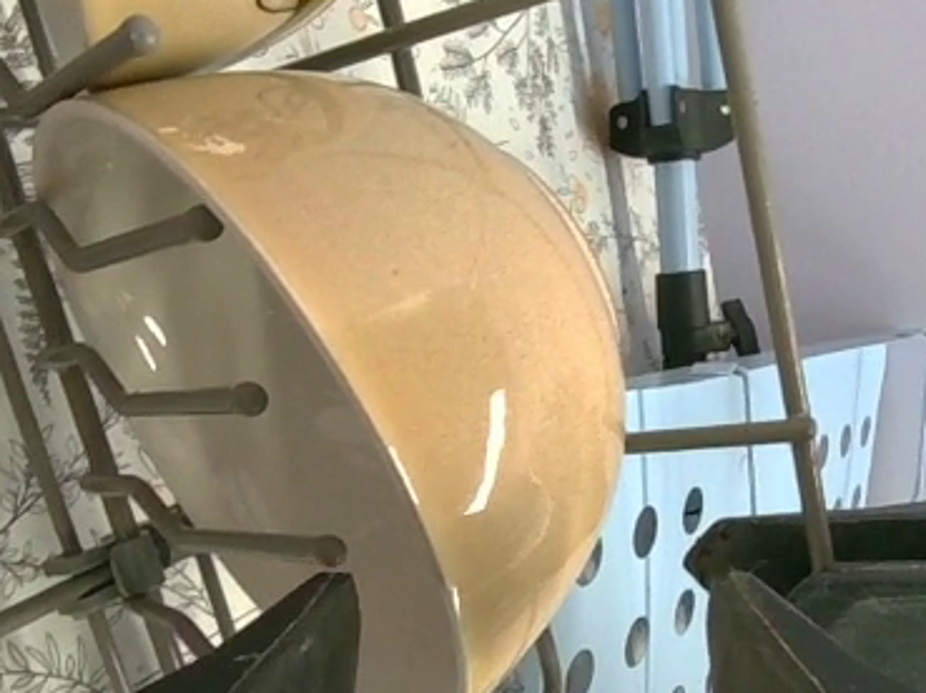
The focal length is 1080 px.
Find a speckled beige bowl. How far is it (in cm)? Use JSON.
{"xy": [395, 290], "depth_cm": 13.9}
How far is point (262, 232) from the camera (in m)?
0.131
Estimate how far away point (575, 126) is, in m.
0.496
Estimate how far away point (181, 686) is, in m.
0.099
